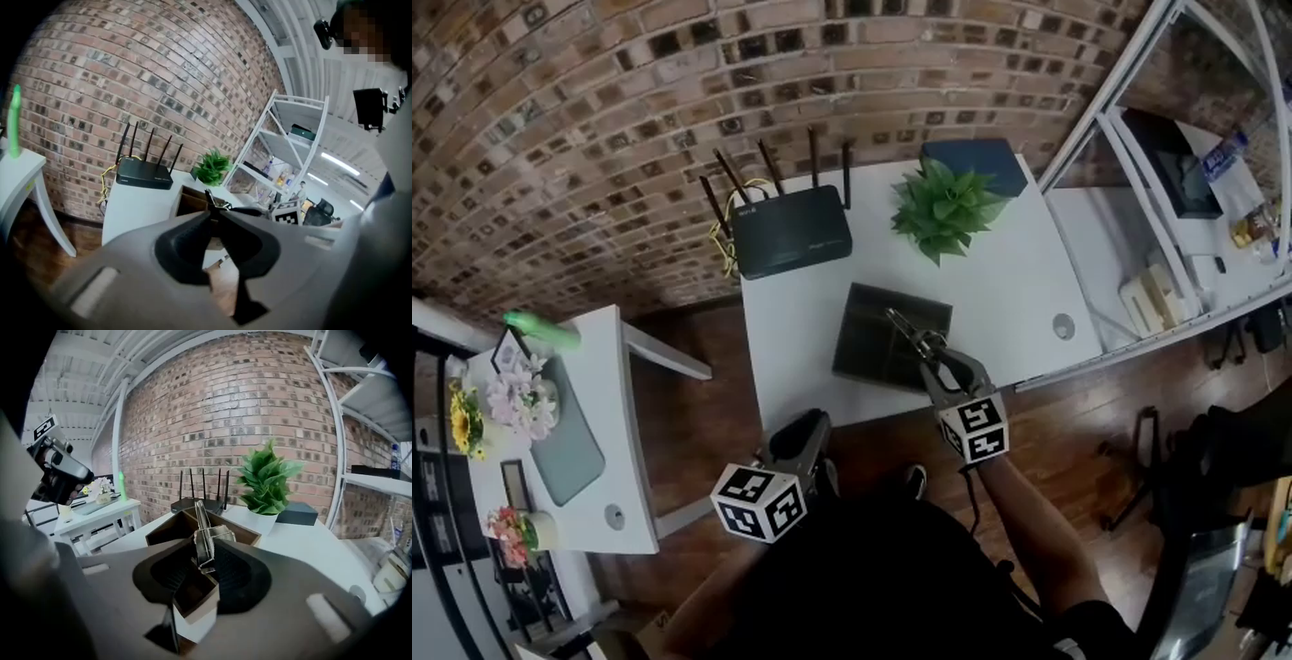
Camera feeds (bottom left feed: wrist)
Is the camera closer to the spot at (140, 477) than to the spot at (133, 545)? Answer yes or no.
no
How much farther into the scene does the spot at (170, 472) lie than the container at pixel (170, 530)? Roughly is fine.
approximately 538 mm
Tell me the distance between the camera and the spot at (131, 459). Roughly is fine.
approximately 1037 mm
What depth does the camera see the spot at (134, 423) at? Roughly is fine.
approximately 917 mm
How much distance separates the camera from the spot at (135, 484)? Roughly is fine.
approximately 1095 mm
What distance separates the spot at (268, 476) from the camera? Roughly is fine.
approximately 229 mm
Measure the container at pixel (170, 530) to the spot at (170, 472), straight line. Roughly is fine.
approximately 635 mm
